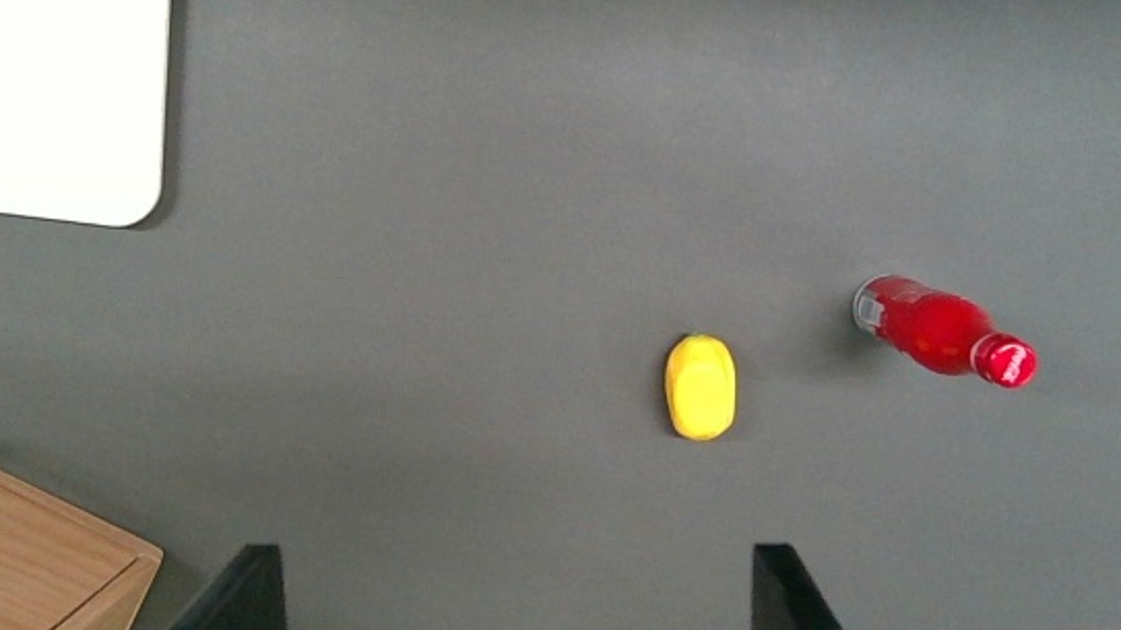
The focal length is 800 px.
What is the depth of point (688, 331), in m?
0.615
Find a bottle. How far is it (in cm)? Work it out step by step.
Location: (942, 331)
Edges: (933, 370), (958, 296)
Size in pixels = √((958 − 933)² + (370 − 296)²) = 78 px
Physical size ≈ 5.1 cm
Depth = focal length × physical size ÷ size in pixels = 800 × 5.1 ÷ 78 = 52.3 cm
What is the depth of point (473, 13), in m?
0.580
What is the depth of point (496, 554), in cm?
64.2
